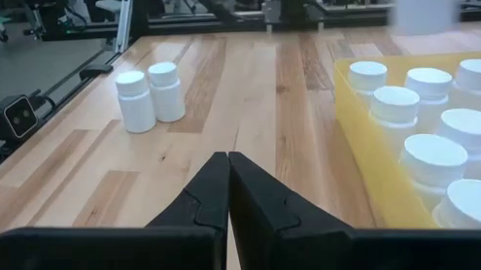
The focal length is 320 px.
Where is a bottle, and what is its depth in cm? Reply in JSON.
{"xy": [139, 120], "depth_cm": 39.2}
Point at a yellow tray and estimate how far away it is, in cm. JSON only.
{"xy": [400, 213], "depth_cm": 21.1}
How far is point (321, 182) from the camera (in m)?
0.295
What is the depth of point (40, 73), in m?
2.810
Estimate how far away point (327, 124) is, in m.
0.372
